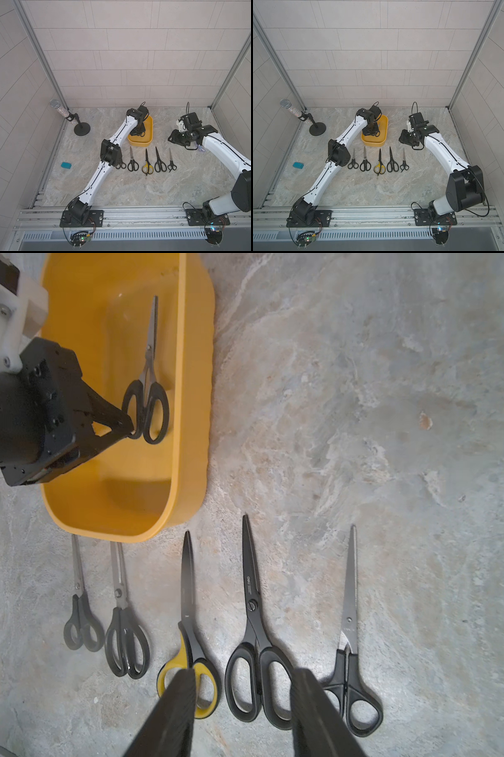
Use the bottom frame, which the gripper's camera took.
**Tell me whether the mustard-yellow storage box at (196,384) is above or below the gripper axis in the wrist view, and how far. (in mm)**
77 millimetres up.

**Camera distance of the mustard-yellow storage box at (196,384), in mm?**
Roughly 225 millimetres.

**left shift needed to align gripper with the mustard-yellow storage box at (196,384)?**
Yes.

